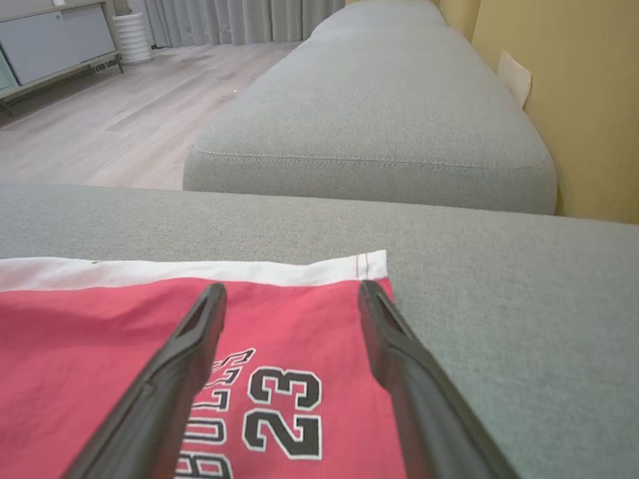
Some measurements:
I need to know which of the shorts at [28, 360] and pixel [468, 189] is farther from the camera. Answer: Pixel [468, 189]
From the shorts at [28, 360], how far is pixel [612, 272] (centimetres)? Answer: 35.2 centimetres
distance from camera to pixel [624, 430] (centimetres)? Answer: 14.3 centimetres
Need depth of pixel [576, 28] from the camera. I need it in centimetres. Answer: 52.1 centimetres
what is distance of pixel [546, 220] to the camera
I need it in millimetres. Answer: 295 millimetres
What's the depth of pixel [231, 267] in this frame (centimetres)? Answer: 20.0 centimetres
